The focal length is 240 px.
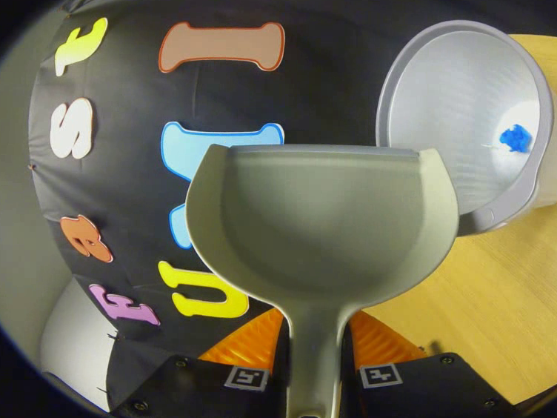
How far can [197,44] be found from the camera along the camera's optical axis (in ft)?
1.339

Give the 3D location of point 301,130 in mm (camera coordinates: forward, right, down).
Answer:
(501, 49, -198)

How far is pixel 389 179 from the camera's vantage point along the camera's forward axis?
16.4 centimetres

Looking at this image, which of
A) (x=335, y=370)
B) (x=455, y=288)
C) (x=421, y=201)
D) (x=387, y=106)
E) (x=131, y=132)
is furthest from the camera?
(x=131, y=132)

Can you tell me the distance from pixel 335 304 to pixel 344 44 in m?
0.597

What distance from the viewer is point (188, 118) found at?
49.4 centimetres

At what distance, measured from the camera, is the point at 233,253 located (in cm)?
16.4

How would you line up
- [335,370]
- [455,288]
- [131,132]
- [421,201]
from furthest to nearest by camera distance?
[131,132] > [455,288] > [421,201] > [335,370]

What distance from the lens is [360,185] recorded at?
0.168 m

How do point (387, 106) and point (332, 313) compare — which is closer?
point (332, 313)

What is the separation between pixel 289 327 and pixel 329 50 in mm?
594

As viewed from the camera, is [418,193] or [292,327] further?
[418,193]

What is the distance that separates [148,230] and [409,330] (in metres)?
0.789

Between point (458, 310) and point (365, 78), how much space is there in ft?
2.072

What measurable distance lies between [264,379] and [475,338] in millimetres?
484

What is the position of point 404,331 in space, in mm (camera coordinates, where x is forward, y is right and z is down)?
(509, 333, 395)

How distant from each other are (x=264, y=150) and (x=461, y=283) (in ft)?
1.536

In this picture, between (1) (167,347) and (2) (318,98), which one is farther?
(1) (167,347)

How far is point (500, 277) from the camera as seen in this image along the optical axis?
0.842 feet

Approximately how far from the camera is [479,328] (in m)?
0.270

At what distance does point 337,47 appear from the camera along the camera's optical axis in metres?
0.423

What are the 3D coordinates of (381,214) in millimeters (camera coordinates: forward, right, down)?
(158, 74, 5)

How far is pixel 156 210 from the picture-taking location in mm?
588
